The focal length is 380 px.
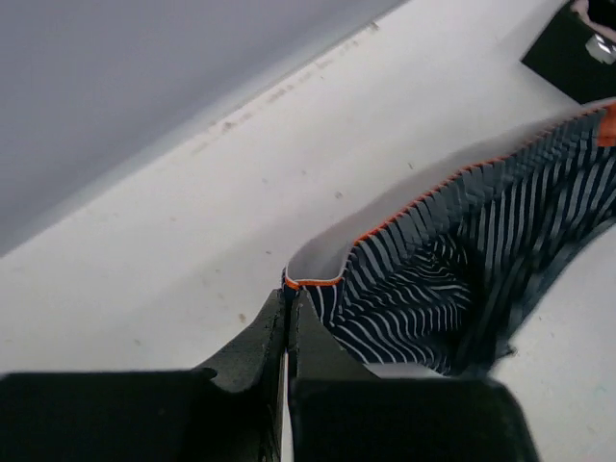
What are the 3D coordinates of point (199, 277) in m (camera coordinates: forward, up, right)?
(0.380, -0.044, -0.116)

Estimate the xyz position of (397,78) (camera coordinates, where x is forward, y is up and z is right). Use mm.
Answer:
(458, 191, 102)

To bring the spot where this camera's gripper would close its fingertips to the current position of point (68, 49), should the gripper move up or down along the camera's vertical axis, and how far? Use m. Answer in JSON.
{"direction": "up", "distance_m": 0.166}

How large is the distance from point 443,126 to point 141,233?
14.15 inches

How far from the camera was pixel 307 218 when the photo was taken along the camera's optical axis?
0.401 metres

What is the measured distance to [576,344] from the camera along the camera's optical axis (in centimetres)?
36.6

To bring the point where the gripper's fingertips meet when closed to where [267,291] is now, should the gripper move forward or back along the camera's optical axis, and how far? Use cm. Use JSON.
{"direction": "forward", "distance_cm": 22.9}

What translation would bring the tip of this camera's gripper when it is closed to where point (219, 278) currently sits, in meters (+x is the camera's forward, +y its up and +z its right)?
(0.232, -0.021, -0.087)

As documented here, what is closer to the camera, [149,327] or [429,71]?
[149,327]

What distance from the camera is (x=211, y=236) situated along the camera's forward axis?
0.394 meters

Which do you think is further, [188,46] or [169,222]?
[169,222]

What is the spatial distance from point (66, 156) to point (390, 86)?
362mm

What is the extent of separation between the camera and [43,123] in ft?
1.048

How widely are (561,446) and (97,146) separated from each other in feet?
1.743

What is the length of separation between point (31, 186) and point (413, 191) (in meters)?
0.388

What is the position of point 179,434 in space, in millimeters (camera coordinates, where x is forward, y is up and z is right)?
(30, -16, -11)

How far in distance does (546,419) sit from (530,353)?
5.8 centimetres

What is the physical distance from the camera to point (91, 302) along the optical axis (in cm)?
37.1

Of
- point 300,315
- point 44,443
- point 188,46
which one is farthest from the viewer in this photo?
point 188,46

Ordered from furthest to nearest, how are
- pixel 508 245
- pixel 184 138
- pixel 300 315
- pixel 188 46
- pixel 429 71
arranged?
pixel 429 71, pixel 184 138, pixel 188 46, pixel 508 245, pixel 300 315

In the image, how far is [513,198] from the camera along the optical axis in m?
0.250

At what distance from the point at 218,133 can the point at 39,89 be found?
0.571 feet

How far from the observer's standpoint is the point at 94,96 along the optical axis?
331 millimetres

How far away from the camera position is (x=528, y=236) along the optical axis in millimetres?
257

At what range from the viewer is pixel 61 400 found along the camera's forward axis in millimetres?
32

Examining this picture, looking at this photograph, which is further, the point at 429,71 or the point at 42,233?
the point at 429,71

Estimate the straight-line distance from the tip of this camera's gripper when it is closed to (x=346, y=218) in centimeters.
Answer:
26.0
